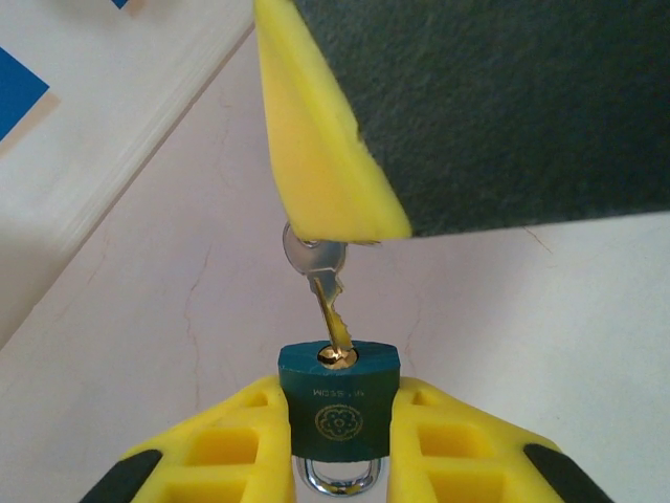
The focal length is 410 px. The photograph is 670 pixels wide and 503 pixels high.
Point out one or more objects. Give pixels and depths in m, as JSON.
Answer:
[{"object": "green lock", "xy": [337, 402], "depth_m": 0.083}]

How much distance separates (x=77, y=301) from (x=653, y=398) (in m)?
0.50

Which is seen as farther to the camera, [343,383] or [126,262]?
[126,262]

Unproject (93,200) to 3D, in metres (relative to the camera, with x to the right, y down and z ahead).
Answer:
(-0.303, -0.063, 0.511)

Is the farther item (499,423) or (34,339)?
(34,339)

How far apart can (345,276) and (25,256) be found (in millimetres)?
407

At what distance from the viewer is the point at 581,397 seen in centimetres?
19.9

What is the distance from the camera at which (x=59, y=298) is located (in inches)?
18.43

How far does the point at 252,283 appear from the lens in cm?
34.1

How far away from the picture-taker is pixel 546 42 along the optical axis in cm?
3.1

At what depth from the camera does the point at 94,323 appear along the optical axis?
41.3 centimetres

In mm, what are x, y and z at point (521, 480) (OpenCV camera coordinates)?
(25, 31, 55)

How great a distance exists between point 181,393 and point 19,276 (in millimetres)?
306

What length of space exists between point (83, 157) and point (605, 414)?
1.830 feet

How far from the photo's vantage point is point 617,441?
0.18m

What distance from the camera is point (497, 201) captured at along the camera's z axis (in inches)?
1.39

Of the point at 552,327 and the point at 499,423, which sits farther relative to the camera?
the point at 552,327

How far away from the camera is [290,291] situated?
31.8 centimetres
